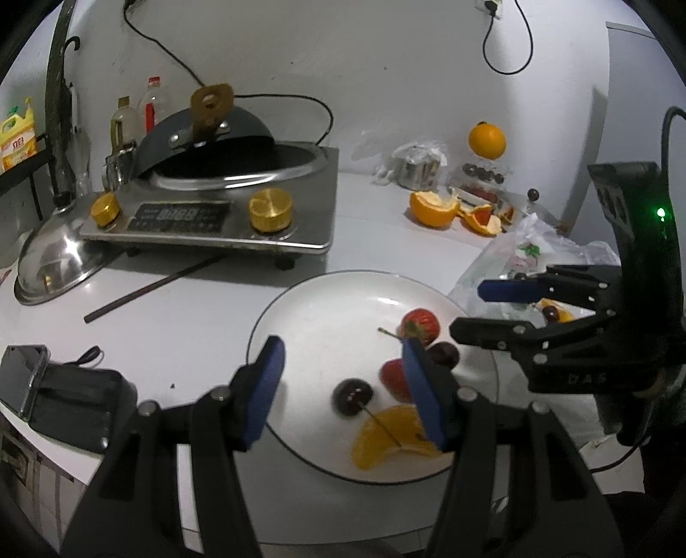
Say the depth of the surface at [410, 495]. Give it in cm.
Approximately 12.1 cm.
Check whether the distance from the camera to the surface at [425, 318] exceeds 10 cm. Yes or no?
Yes.
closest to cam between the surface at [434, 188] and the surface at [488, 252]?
The surface at [488, 252].
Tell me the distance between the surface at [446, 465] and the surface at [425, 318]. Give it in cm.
Approximately 11.7 cm.
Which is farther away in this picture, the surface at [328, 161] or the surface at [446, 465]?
The surface at [328, 161].
